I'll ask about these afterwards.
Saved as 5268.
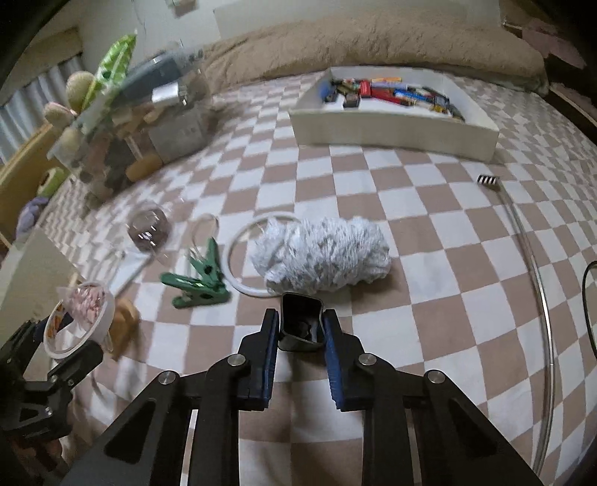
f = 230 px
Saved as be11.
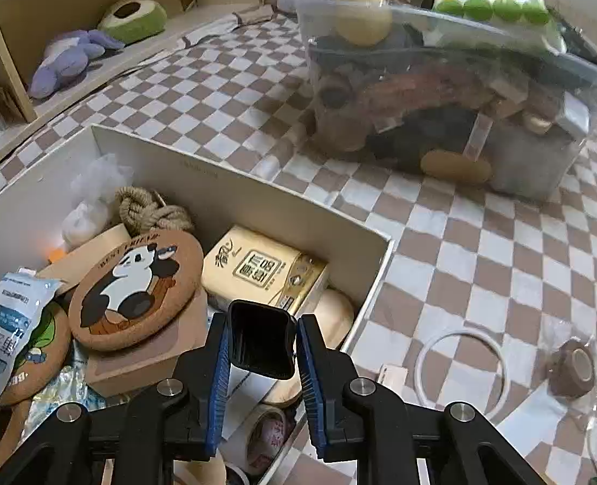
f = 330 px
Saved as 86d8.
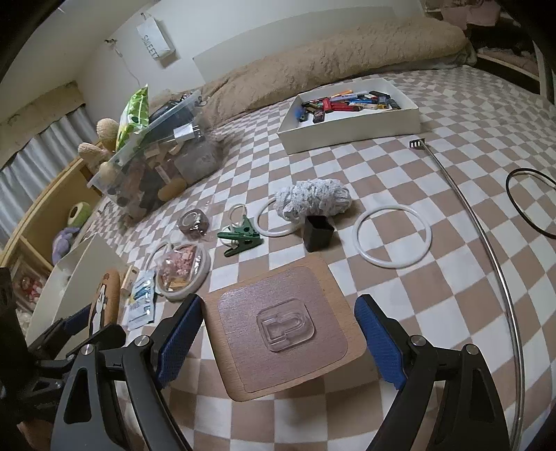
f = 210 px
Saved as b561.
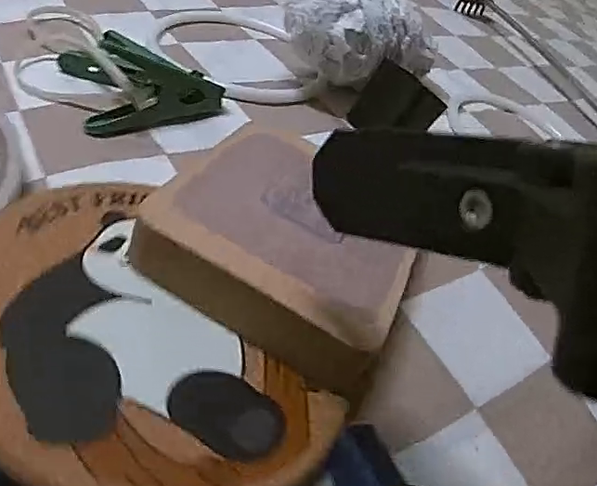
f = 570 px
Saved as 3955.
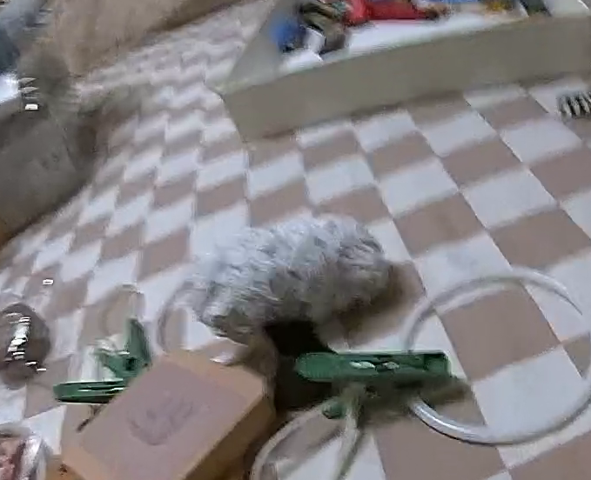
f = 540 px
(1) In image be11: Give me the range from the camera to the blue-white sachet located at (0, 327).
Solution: 14.1 cm.
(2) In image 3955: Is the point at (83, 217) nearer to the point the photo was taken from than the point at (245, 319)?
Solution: No.
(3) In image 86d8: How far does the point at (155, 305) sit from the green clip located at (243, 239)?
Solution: 16.3 cm.
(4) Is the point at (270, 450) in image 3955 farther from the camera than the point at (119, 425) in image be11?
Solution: Yes.
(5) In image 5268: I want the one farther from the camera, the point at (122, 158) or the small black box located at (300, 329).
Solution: The point at (122, 158).
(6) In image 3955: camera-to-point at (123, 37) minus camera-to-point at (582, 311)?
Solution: 67.9 cm.
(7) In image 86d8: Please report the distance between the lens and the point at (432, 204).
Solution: 19.1 cm.
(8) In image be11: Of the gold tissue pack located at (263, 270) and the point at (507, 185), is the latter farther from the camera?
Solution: Yes.
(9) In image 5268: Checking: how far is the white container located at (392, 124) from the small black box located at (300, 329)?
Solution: 23.7 cm.
